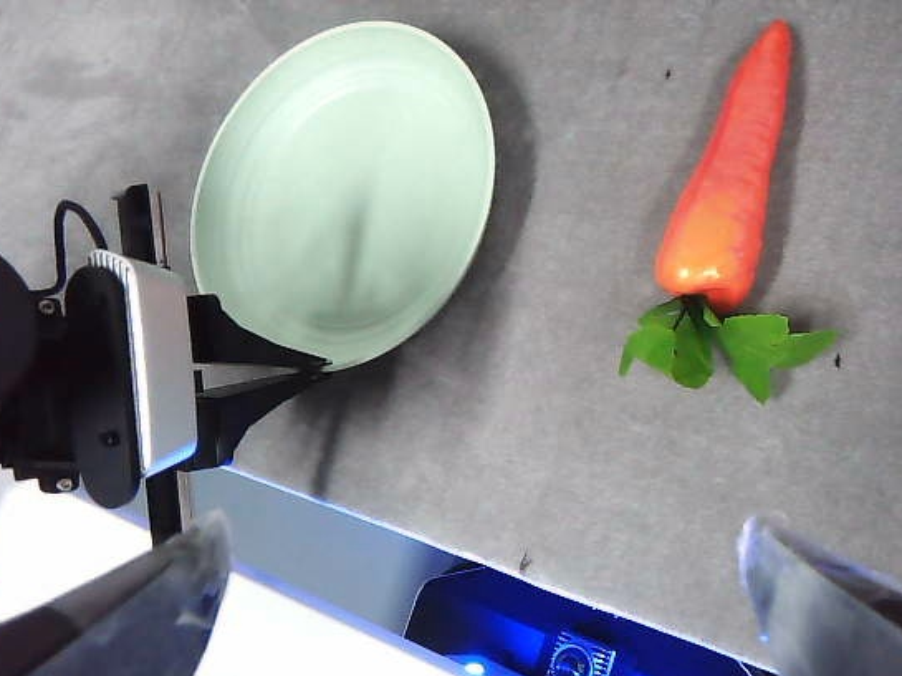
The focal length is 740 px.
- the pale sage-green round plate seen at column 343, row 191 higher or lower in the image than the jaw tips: higher
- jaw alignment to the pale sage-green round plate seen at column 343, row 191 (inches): left by 3.4 and up by 1.0
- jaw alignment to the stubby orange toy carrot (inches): right by 3.5 and up by 0.6
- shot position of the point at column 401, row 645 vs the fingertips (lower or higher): lower
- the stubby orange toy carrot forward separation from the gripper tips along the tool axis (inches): 7.5
